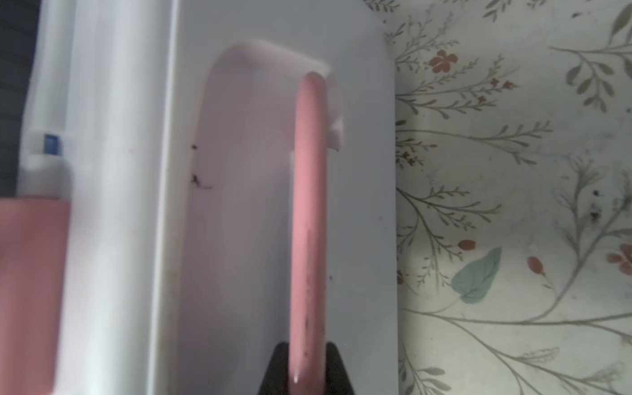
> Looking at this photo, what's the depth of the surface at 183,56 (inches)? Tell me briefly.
The surface at 183,56 lies at roughly 2.9 inches from the camera.
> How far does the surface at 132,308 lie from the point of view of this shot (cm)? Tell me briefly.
The camera sees the surface at 132,308 at a depth of 6.9 centimeters.
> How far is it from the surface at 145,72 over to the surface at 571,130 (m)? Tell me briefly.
Taking depth into account, the surface at 145,72 and the surface at 571,130 are 0.183 meters apart.
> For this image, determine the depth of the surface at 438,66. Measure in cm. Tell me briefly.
In camera coordinates, the surface at 438,66 has a depth of 18.5 centimeters.
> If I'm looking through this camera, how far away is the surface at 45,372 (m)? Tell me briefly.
Measured from the camera, the surface at 45,372 is 0.076 meters away.
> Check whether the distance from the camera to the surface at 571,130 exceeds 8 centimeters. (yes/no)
Yes
